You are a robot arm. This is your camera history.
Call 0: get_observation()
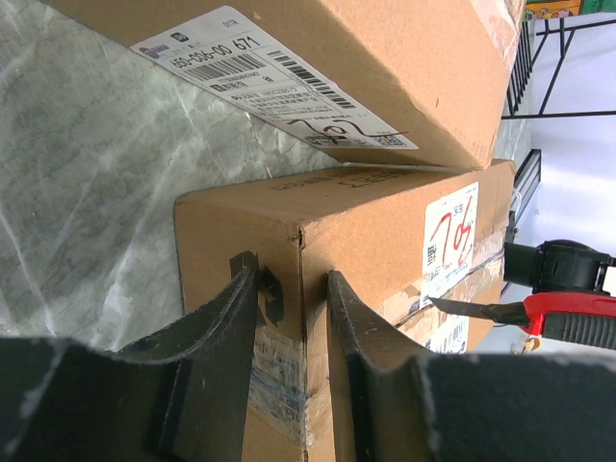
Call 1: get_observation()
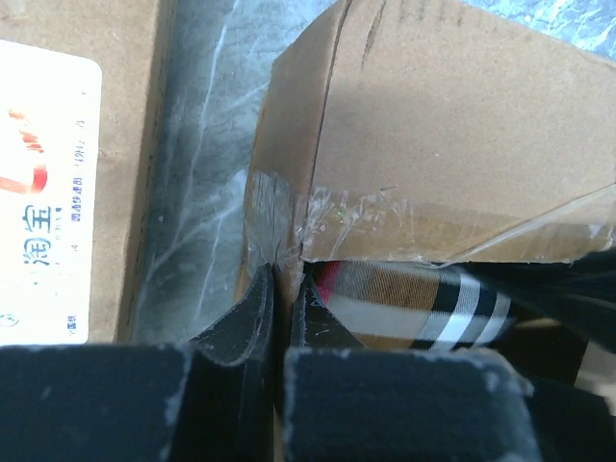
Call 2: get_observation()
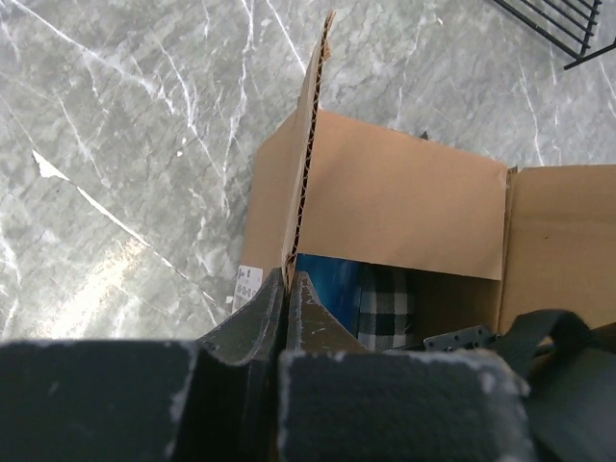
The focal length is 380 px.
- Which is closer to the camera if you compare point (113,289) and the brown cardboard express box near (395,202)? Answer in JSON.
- {"result": "brown cardboard express box near (395,202)"}
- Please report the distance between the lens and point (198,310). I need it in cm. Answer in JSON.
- {"result_cm": 29.8}
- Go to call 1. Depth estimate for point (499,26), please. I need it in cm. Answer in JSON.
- {"result_cm": 11.3}
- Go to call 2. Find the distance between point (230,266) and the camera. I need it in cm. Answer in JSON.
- {"result_cm": 30.5}
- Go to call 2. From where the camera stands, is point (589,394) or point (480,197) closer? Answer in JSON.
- {"result": "point (589,394)"}
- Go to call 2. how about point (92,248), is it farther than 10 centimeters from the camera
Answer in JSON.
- {"result": true}
